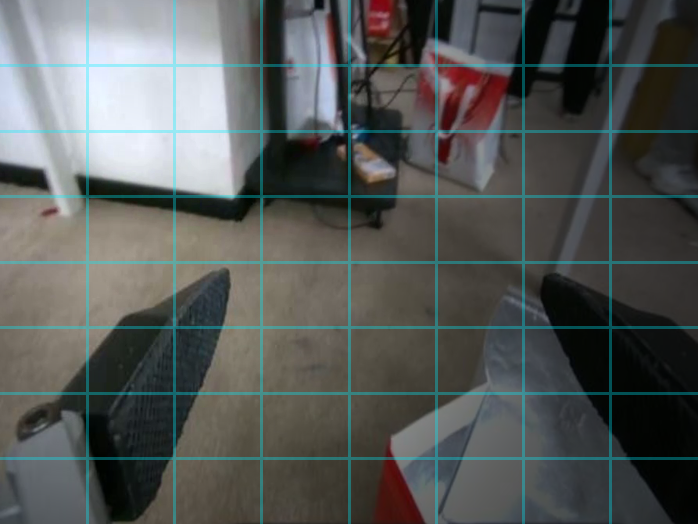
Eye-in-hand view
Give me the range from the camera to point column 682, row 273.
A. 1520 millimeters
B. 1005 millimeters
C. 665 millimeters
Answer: B
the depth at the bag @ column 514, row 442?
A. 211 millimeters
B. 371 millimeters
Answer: B
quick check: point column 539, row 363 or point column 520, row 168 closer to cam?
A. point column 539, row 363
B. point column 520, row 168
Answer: A
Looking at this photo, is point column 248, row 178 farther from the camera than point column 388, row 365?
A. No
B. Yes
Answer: B
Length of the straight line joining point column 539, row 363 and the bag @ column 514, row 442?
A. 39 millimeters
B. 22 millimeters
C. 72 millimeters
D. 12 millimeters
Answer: C
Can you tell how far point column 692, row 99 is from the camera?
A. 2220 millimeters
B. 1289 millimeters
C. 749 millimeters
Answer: B
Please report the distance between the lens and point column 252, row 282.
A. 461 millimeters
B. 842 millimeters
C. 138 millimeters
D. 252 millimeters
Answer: B
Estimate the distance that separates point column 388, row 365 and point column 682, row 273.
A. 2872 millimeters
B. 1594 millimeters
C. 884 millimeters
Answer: C
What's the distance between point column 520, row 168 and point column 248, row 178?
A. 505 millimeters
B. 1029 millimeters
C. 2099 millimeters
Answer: B
